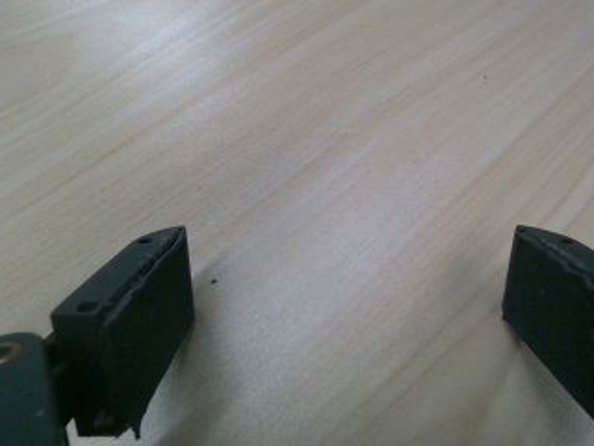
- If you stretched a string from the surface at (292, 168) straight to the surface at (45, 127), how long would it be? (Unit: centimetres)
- About 8 cm.
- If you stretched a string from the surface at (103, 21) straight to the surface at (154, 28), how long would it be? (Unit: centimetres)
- About 2 cm.
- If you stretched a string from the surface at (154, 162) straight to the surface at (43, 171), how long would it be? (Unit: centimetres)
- About 3 cm.
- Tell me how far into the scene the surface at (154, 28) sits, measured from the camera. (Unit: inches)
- About 6 in.
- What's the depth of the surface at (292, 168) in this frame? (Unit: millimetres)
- About 125 mm.
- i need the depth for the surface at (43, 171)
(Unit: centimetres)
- About 13 cm.
